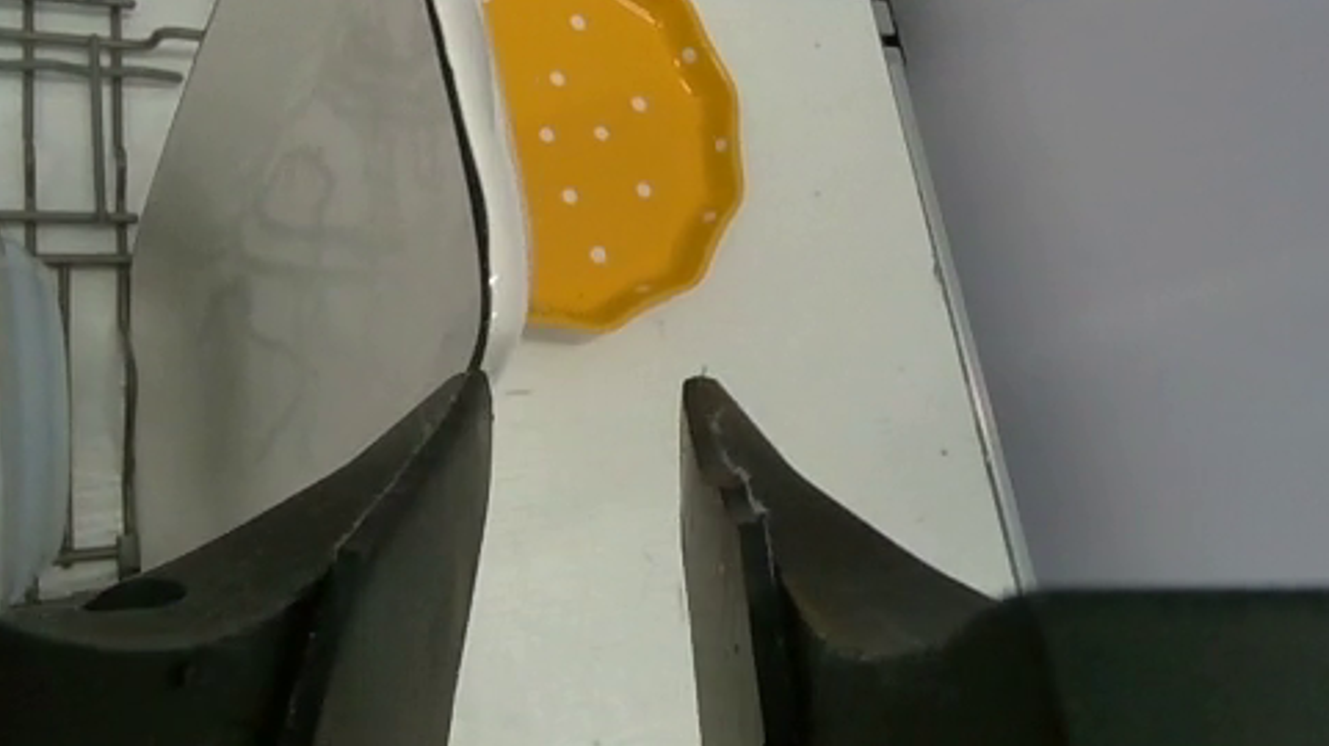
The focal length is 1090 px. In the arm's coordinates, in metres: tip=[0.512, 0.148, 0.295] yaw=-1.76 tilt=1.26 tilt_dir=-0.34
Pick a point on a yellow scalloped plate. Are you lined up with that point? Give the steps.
Yellow scalloped plate: pixel (617, 87)
Going straight down, the gripper lands at: (282, 561)
Offset right in the image: about 0.122 m
Offset up in the image: about 0.215 m
Image right, in the arm's axes = (cos(yaw), sin(yaw)) = (cos(-1.76), sin(-1.76)) = (-0.188, -0.982)
Image up, in the arm's axes = (-sin(yaw), cos(yaw)) = (0.982, -0.188)
Move = offset right * image right + offset up * image up = 0.122 * (-0.188, -0.982) + 0.215 * (0.982, -0.188) = (0.188, -0.160) m
Target = tip + move = (0.512, 0.148) + (0.188, -0.160) = (0.700, -0.012) m
Distance to move = sqrt(0.188^2 + (-0.160)^2) = 0.247 m
Lined up (within 0.02 m)? 0.247 >= 0.02, so no
